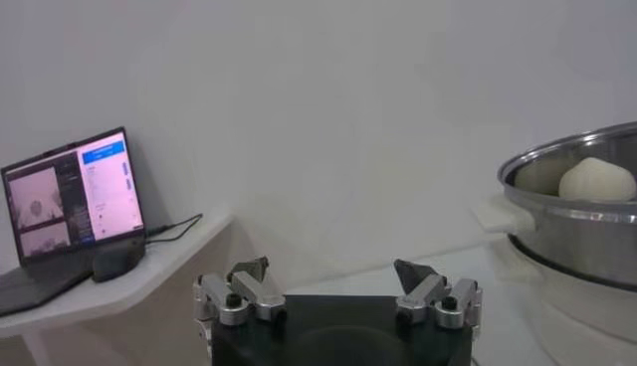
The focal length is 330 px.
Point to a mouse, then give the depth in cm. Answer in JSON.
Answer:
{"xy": [117, 259], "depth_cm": 50.2}

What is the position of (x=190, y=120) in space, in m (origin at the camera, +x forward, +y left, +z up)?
(0.704, 0.275, 0.145)

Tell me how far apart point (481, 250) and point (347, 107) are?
38.0 cm

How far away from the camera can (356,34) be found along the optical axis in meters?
0.616

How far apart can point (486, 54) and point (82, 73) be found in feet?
2.748

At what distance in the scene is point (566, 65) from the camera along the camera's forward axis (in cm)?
57.4

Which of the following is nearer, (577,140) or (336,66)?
(577,140)

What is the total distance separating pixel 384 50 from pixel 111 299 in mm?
590

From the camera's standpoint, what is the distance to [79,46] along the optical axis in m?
0.708

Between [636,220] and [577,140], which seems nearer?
[636,220]

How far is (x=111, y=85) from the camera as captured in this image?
0.716 meters

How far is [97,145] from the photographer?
72.8cm

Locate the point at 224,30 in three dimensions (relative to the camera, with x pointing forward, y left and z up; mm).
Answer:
(653, 188, 316)

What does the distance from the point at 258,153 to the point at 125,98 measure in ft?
1.058

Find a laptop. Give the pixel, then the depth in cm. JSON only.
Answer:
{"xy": [69, 200], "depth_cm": 74.5}

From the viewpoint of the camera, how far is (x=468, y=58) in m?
0.596

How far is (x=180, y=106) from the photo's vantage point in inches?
27.59

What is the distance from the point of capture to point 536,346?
38.7 cm

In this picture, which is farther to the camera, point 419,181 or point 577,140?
point 419,181
